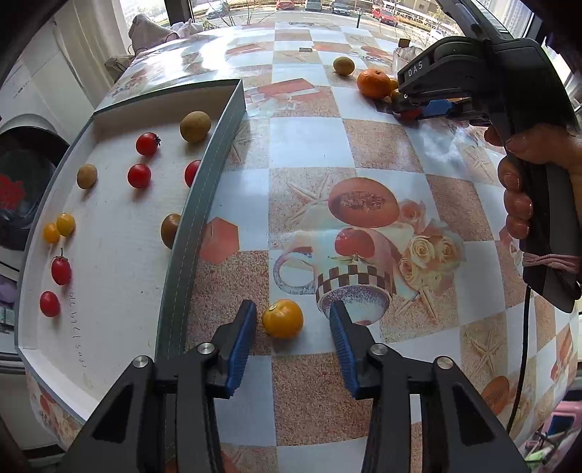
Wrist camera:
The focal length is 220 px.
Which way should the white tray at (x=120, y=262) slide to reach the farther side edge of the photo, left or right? right
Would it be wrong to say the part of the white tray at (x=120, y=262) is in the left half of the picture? no
